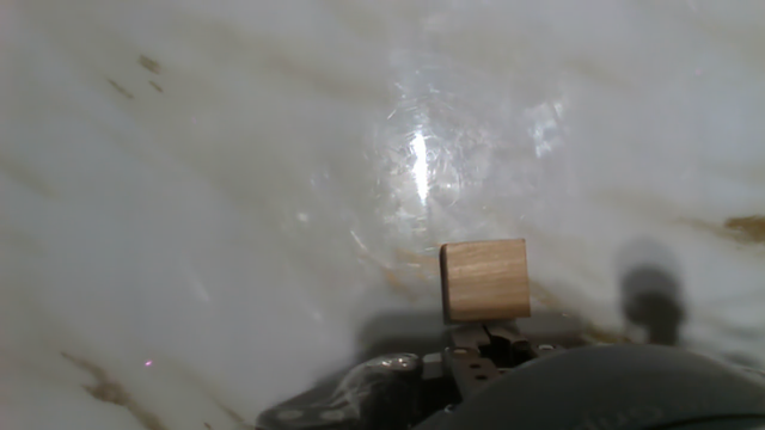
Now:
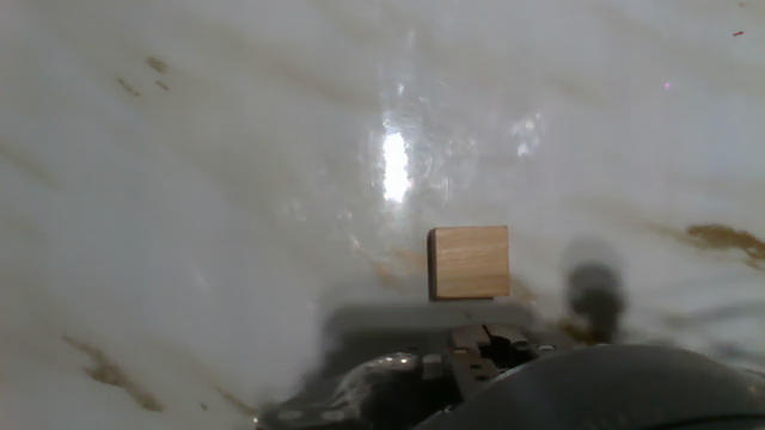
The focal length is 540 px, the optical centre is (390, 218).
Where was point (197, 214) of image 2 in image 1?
[195, 221]
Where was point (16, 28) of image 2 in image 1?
[5, 32]
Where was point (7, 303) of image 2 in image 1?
[4, 319]
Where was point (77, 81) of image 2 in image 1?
[68, 86]
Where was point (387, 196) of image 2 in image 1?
[395, 195]
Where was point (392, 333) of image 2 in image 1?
[405, 344]
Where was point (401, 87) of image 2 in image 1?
[407, 78]
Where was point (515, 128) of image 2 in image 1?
[533, 118]
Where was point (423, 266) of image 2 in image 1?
[436, 271]
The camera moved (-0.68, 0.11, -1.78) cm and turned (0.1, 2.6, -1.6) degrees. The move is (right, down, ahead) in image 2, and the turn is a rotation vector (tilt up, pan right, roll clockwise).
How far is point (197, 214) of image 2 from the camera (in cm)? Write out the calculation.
Same point in image 1: (195, 221)
Lens distortion: small
Without the rotation = (195, 221) rotated by (-0.1, -2.6, 1.6) degrees = (167, 216)
Shift in x = 167 - 197 = -30 px
Pixels from centre = 167 - 390 = -223 px
Depth = (focal length × move right - pixels from centre × move ahead) / shift = (540 × (-0.68) - (-223) × (-1.78)) / (-30) = (-367.2 - 396.94) / (-30) = -764.14 / (-30) = 25.5 cm
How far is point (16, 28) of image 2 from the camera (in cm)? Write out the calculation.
Same point in image 1: (5, 32)
Lens distortion: small
Without the rotation = (5, 32) rotated by (-0.1, -2.6, 1.6) degrees = (-27, 15)
Shift in x = -27 - 16 = -43 px
Pixels from centre = -27 - 390 = -417 px
Depth = (focal length × move right - pixels from centre × move ahead) / shift = (540 × (-0.68) - (-417) × (-1.78)) / (-43) = (-367.2 - 742.26) / (-43) = -1109.46 / (-43) = 25.8 cm
